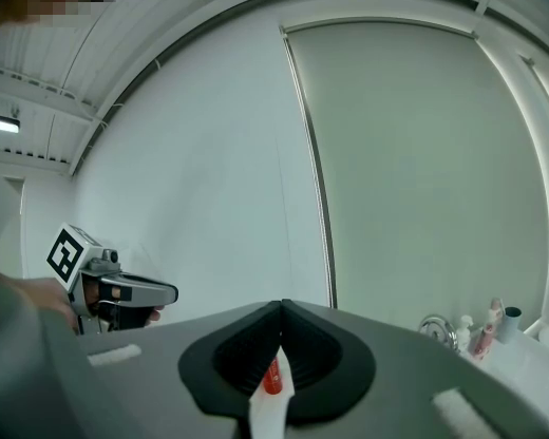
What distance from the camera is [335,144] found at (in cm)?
60.0

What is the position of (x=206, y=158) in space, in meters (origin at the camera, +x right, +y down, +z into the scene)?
(-0.269, -0.239, 0.585)

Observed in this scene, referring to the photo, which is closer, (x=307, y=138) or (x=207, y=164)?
(x=307, y=138)

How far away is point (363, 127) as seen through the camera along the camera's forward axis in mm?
573

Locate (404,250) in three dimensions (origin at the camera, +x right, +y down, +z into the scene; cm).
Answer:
(49.3, 11.8, 49.5)

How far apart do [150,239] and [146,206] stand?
171 millimetres

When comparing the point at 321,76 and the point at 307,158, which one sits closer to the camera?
the point at 307,158

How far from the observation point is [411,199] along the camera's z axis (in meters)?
0.502

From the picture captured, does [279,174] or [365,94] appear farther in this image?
[365,94]

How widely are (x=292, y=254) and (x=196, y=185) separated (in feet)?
1.479

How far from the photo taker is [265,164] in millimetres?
506

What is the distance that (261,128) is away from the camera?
523 millimetres

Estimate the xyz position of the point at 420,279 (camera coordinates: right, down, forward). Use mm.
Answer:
(568, 233, 464)

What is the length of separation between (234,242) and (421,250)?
702mm

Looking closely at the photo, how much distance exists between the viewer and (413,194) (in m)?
0.500

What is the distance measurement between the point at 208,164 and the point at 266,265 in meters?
0.436

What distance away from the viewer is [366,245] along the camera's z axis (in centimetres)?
53.7

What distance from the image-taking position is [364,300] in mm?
519

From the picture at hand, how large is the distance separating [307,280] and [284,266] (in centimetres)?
8.0

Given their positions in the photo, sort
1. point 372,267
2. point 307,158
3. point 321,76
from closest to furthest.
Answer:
1. point 307,158
2. point 372,267
3. point 321,76

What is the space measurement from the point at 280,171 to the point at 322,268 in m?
0.320

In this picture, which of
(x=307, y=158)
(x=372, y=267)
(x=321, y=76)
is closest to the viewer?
(x=307, y=158)

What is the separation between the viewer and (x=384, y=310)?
1.614 feet
